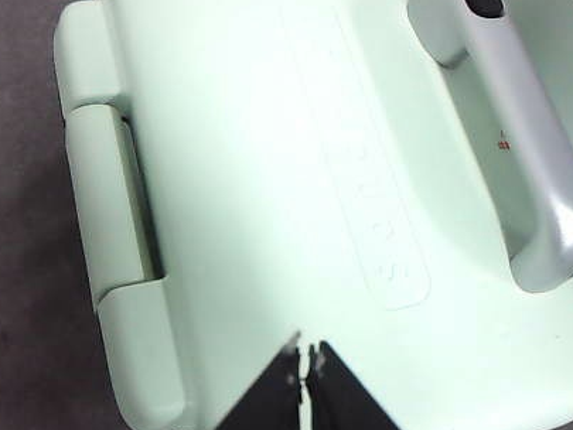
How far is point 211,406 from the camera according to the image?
0.217 metres

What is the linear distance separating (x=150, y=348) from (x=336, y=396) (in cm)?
14.0

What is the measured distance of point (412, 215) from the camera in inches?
10.21

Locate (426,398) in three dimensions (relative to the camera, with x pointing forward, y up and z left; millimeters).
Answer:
(231, -66, -51)

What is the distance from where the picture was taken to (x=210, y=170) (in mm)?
247

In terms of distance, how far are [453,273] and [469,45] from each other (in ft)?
0.311

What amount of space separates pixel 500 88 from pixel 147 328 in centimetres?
16.4

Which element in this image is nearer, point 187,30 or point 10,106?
point 187,30

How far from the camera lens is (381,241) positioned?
0.252m

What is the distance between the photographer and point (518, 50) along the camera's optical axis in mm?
260

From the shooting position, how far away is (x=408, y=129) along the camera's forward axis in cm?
27.6

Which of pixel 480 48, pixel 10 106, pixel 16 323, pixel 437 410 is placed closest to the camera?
pixel 437 410

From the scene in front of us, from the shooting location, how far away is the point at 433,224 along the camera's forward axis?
0.260 metres

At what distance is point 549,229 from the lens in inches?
9.44

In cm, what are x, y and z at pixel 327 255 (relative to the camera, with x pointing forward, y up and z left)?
(24.4, -1.5, -1.6)

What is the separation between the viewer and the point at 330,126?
0.268 m

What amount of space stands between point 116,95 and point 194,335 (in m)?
0.105

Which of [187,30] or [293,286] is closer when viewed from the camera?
[293,286]

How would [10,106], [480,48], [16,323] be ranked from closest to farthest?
[480,48] → [16,323] → [10,106]

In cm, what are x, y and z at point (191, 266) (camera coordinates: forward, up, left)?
(23.2, -1.9, 3.4)

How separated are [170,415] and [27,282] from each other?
122 millimetres

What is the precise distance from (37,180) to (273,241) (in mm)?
147

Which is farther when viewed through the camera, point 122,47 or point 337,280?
point 122,47
